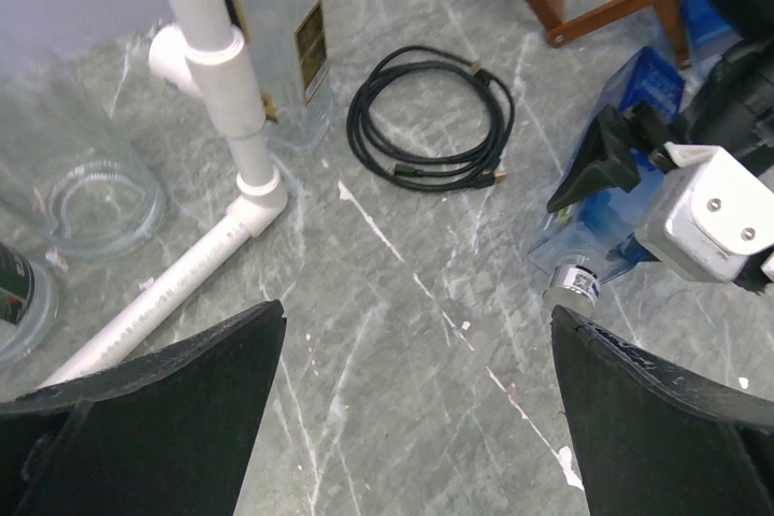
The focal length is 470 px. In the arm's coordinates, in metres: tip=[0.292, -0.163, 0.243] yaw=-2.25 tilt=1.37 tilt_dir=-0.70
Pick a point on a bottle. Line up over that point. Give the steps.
Bottle: at (16, 282)
Going straight down, the gripper lands at: (396, 422)
Error right in the picture ≈ -0.264 m
Error up in the picture ≈ 0.074 m
Picture right, in the arm's axes = (cos(yaw), sin(yaw)) = (cos(-2.25), sin(-2.25)) = (-0.628, -0.778)
Picture up, in the arm's axes = (-sin(yaw), cos(yaw)) = (0.778, -0.628)
Move = error right × picture right + error up × picture up = -0.264 × (-0.628, -0.778) + 0.074 × (0.778, -0.628) = (0.223, 0.159) m
New position = tip + move = (0.292, -0.163) + (0.223, 0.159) = (0.515, -0.004) m
Distance to move = √(0.223² + 0.159²) = 0.274 m
Lined up to begin with (within 0.02 m)? 0.274 ≥ 0.02, so no
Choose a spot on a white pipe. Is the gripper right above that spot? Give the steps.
White pipe: at (112, 344)
Going straight down, the gripper lands at: (396, 422)
Error right in the picture ≈ -0.204 m
Error up in the picture ≈ 0.041 m
Picture right, in the arm's axes = (cos(yaw), sin(yaw)) = (cos(-2.25), sin(-2.25)) = (-0.628, -0.778)
Picture up, in the arm's axes = (-sin(yaw), cos(yaw)) = (0.778, -0.628)
Move = error right × picture right + error up × picture up = -0.204 × (-0.628, -0.778) + 0.041 × (0.778, -0.628) = (0.160, 0.133) m
New position = tip + move = (0.292, -0.163) + (0.160, 0.133) = (0.452, -0.030) m
Distance to move = √(0.160² + 0.133²) = 0.208 m
Lined up (within 0.02 m)? 0.208 ≥ 0.02, so no
